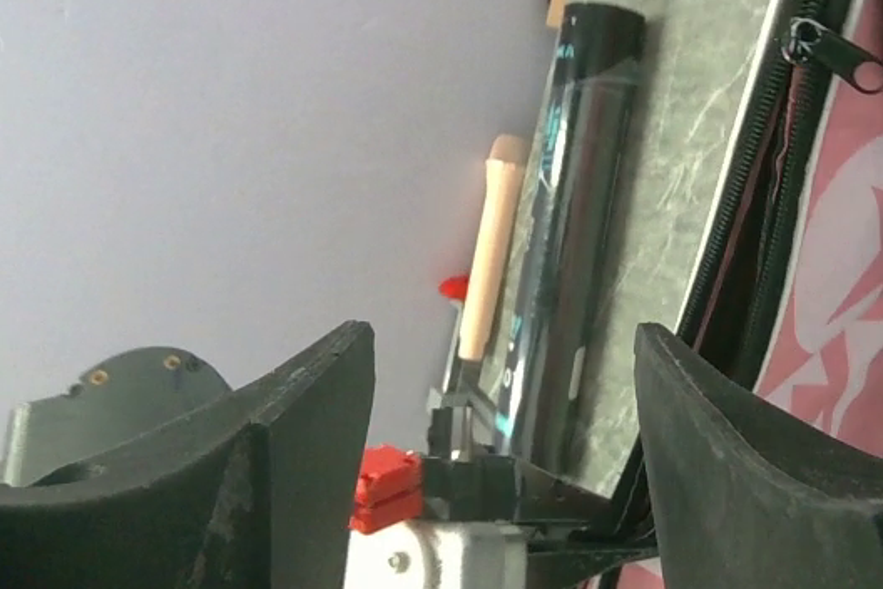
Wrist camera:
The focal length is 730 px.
1. Measure the sideways offset of the long dark tube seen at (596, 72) from the jaws. Reply in plain English.
5.7 cm right to line up with the long dark tube.
2. How far must the jaws travel forward to reach the level of the long dark tube? Tell me briefly.
38.3 cm or so.
